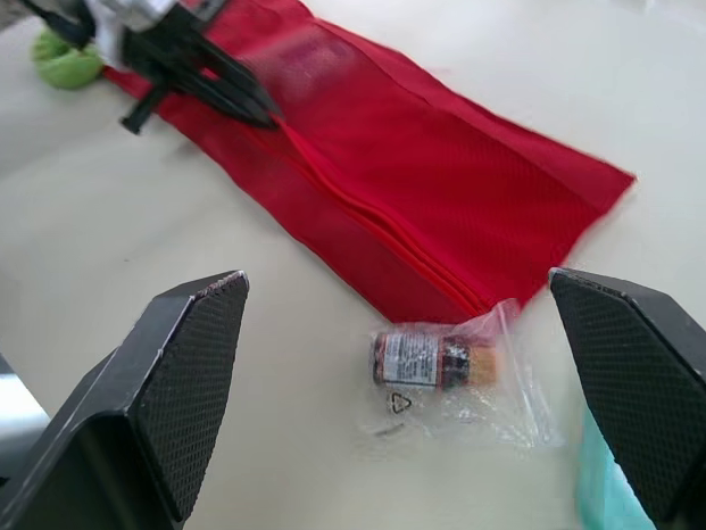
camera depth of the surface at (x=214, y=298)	3.3 inches.
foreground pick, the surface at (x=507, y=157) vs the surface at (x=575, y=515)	The surface at (x=575, y=515).
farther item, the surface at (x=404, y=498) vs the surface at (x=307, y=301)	The surface at (x=307, y=301).
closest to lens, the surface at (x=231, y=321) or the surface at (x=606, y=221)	The surface at (x=231, y=321).
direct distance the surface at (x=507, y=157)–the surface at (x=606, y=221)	3.0 inches.
